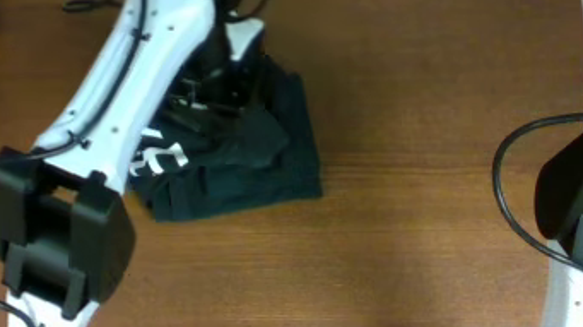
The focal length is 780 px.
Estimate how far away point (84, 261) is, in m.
0.551
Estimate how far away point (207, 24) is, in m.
0.618
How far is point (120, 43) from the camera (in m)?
0.574
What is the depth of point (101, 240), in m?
0.530
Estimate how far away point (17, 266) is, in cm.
58.2
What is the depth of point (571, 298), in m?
0.621
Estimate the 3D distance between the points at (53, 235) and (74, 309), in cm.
5.7
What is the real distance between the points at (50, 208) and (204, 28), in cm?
18.3
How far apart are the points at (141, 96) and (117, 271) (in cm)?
13.4
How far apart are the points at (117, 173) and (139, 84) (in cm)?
6.8
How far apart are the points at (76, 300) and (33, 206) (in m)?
0.077
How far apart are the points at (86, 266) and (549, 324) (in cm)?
38.9
